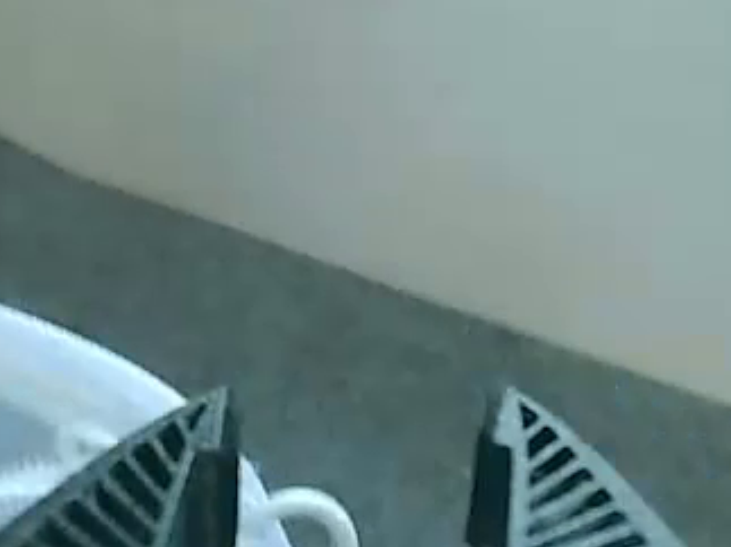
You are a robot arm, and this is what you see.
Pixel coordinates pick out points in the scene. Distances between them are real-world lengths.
| Euclidean point 152,82–point 587,432 | 0.318 m |
| depth to point 370,530 | 0.403 m |
| point 512,197–point 370,530 distance | 0.179 m |
| point 467,166 z-depth | 0.501 m |
